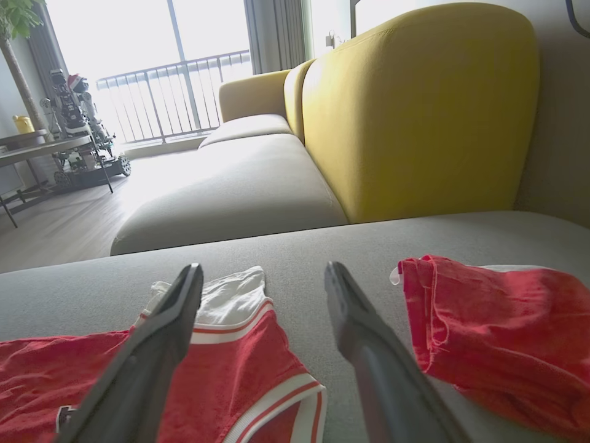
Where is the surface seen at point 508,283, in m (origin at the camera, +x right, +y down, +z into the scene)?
(0.187, 0.055, 0.289)

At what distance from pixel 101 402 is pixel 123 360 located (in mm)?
10

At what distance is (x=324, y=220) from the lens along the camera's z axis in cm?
68.8

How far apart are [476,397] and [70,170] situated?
3229 mm

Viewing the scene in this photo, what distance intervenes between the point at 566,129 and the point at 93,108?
9.928ft

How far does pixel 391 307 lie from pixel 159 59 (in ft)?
12.396

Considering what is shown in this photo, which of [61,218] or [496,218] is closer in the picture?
[496,218]

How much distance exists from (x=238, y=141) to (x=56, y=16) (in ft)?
10.750

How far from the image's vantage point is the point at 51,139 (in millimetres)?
2424

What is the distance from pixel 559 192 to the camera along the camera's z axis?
539 mm

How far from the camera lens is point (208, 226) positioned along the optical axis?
2.213 feet

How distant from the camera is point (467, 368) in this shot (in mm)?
211

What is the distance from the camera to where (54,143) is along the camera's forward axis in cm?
207.0

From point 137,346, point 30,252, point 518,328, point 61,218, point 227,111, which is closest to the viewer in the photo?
point 137,346

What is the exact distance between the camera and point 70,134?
2341 mm

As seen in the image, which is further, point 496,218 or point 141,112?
point 141,112

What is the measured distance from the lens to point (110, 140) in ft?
8.582

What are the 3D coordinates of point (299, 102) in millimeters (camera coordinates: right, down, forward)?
(23, -628, 1627)

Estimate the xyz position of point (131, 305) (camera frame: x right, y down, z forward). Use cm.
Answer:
(-19.6, 10.2, 34.7)

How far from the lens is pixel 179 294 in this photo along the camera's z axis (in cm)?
9.0

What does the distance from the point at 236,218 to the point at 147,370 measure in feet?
2.047

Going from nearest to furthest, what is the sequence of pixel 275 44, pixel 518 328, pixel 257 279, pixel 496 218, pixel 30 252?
1. pixel 518 328
2. pixel 257 279
3. pixel 496 218
4. pixel 30 252
5. pixel 275 44

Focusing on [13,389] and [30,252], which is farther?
[30,252]
